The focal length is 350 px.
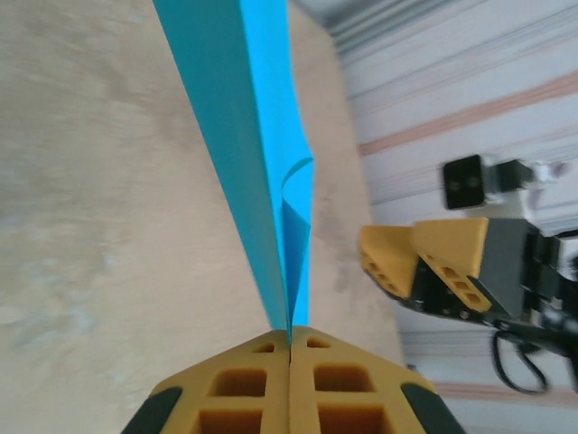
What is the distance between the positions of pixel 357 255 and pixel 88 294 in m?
0.453

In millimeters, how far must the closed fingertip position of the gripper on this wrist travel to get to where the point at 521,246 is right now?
178

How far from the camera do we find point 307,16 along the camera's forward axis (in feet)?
2.077

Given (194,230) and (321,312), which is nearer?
(194,230)

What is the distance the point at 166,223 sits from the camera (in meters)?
0.292

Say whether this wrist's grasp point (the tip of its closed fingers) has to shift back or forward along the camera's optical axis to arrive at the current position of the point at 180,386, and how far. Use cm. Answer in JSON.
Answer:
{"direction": "back", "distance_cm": 3.0}

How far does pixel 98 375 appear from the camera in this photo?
225 mm

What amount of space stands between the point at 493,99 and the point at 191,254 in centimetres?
60.5

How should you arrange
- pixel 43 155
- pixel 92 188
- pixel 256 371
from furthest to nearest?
pixel 92 188 > pixel 43 155 > pixel 256 371

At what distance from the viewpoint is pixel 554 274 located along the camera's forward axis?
21.9 cm

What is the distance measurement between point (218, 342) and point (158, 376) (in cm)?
6.5

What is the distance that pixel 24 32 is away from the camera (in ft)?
0.748

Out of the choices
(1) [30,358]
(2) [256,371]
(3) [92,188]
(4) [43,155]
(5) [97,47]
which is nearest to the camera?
(2) [256,371]

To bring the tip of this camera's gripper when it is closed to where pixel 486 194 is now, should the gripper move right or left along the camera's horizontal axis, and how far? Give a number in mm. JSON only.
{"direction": "right", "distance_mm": 149}

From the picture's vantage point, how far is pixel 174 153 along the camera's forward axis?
12.38 inches

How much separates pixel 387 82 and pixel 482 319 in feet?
1.959

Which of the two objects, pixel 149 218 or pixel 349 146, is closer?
pixel 149 218

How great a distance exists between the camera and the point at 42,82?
23.1cm

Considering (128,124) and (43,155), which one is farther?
(128,124)

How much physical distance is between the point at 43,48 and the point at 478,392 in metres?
0.838

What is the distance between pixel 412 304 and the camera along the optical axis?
0.891 feet

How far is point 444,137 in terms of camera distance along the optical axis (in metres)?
0.670

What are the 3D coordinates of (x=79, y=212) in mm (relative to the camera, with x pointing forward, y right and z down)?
(235, -138, -1)

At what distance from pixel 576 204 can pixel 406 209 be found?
27.2cm

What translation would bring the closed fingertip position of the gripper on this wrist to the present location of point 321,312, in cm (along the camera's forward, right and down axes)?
(37.7, 4.8, 9.6)

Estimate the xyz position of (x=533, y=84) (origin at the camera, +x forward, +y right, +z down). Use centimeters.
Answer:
(59.4, 42.3, -22.2)

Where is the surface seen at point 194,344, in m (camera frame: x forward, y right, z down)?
(0.291, -0.075, 0.107)
